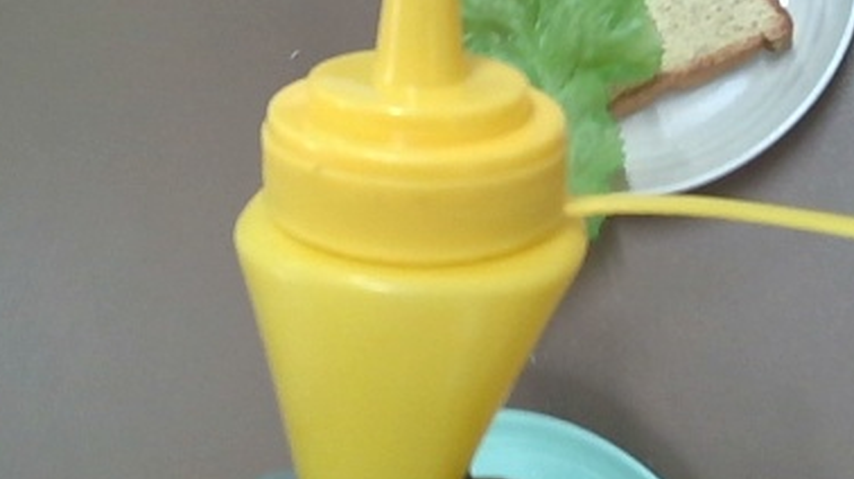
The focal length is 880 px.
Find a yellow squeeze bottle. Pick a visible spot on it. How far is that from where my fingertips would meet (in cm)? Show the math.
Where the fingertips would meet: at (420, 444), depth ≈ 16.4 cm
Yellow squeeze bottle: at (410, 236), depth ≈ 9.3 cm
Forward = object depth - fingertip depth = 9.3 - 16.4 = -7.1 cm
Right of the fingertips ≈ 0.4 cm
Down from the fingertips ≈ -4.8 cm
Total distance = sqrt(forward^2 + right^2 + down^2) = sqrt((-7.1)^2 + 0.4^2 + (-4.8)^2) = 8.6 cm
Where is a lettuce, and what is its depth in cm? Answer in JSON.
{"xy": [554, 7], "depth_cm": 36.5}
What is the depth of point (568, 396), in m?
0.36
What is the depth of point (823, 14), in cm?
35.3
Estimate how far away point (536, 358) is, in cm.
37.4
